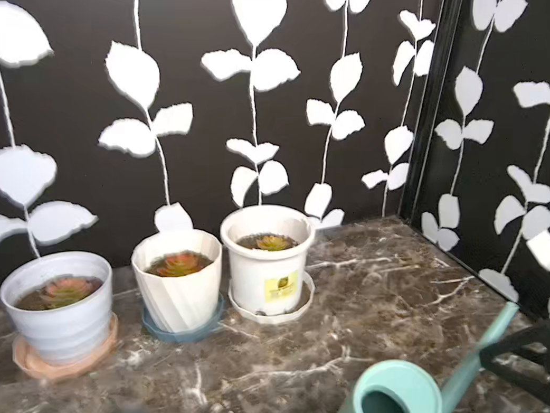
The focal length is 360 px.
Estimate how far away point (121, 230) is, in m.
0.728
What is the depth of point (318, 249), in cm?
87.9
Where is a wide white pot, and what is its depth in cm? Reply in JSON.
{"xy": [68, 331], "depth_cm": 48.0}
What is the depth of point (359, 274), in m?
0.800
